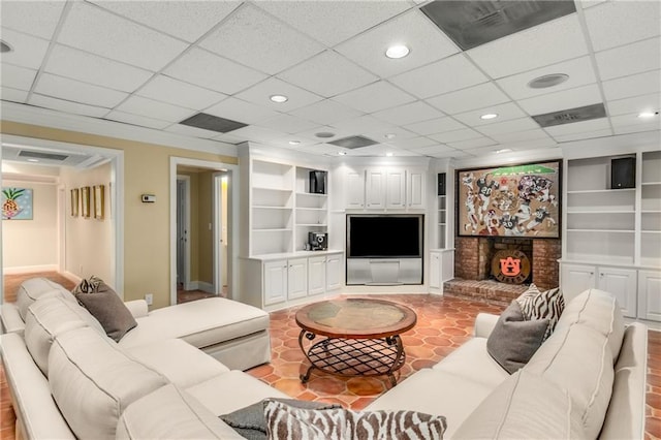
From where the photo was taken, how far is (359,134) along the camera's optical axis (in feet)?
15.1

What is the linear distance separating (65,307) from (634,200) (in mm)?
6484

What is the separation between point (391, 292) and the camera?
20.9 ft

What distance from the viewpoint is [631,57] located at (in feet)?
7.88

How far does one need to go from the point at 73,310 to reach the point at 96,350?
681 millimetres

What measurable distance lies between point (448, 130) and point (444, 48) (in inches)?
88.3

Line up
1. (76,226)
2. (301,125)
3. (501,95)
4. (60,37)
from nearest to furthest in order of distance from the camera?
1. (60,37)
2. (501,95)
3. (301,125)
4. (76,226)

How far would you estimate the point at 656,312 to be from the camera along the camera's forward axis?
4.46 m

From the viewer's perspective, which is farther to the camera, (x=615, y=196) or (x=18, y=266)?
(x=18, y=266)

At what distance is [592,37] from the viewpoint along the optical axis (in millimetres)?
2148

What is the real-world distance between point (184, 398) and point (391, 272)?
561 cm

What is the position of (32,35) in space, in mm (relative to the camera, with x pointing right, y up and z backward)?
(-1814, 1122, -2127)

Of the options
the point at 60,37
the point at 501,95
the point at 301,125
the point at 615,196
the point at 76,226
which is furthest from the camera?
the point at 76,226

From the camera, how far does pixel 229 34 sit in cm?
212

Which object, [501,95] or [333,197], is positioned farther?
[333,197]

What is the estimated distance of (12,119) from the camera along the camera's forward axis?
352 cm

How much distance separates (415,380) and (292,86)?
2.39 meters

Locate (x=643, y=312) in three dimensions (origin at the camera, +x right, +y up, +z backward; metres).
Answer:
(4.06, -1.20, -4.53)

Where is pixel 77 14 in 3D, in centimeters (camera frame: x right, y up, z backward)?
(-139, 113, -192)

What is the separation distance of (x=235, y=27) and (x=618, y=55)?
2530 millimetres

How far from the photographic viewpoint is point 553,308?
7.21 ft

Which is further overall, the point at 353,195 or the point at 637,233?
the point at 353,195

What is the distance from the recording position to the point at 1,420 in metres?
2.38
